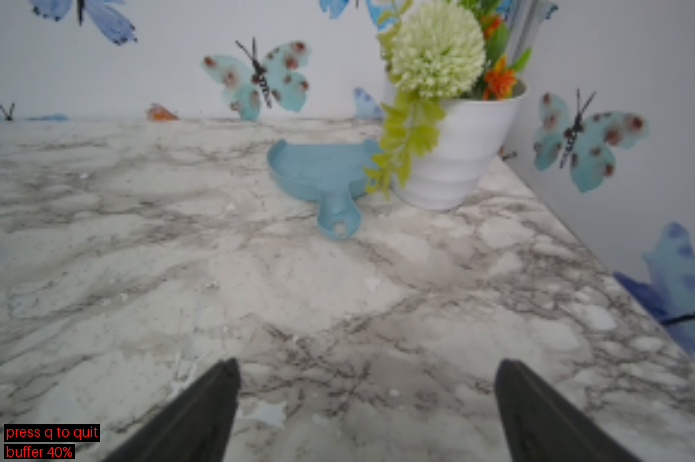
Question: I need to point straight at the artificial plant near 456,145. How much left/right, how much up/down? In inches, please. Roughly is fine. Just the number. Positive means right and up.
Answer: 3, 1

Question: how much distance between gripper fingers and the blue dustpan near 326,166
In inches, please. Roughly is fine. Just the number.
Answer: 11

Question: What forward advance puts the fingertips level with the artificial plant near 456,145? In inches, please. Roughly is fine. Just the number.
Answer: 7

